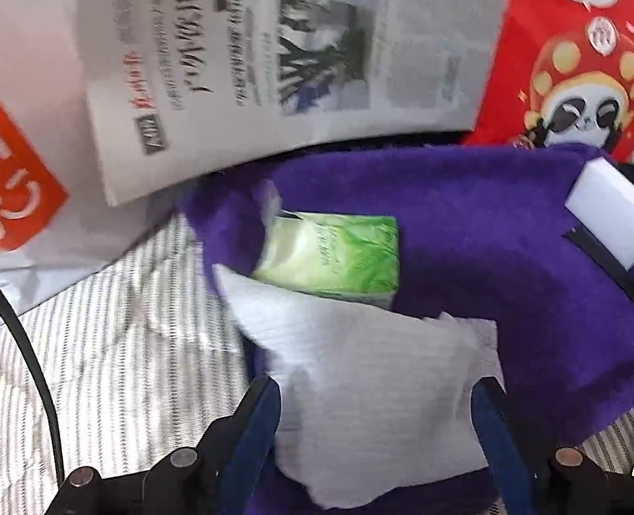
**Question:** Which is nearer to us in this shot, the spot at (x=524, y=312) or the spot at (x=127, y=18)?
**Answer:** spot at (x=127, y=18)

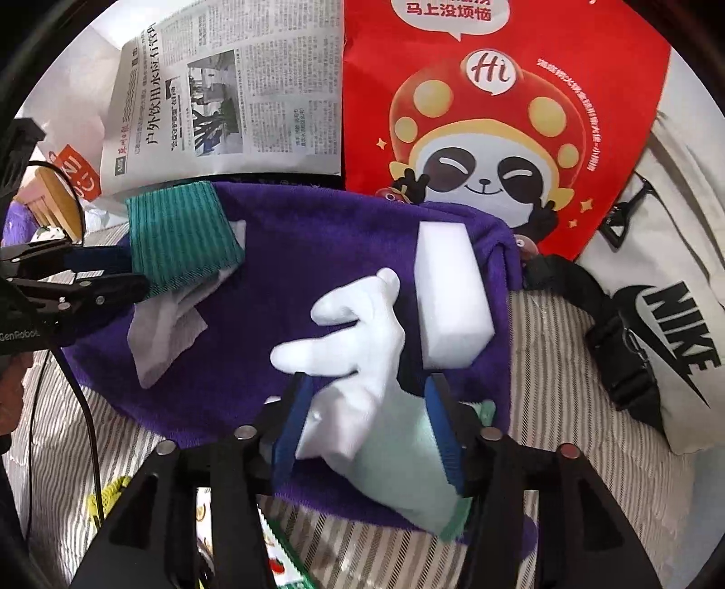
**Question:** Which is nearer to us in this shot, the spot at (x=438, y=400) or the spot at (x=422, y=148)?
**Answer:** spot at (x=438, y=400)

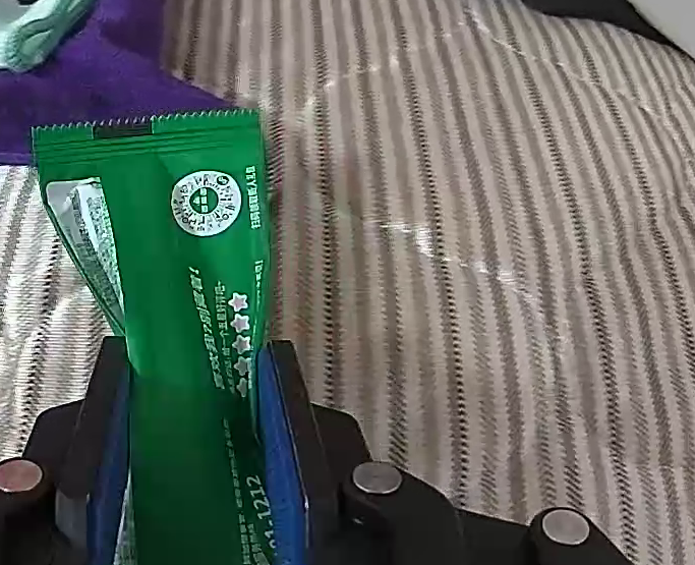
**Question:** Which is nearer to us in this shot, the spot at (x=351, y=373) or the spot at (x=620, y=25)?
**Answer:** spot at (x=351, y=373)

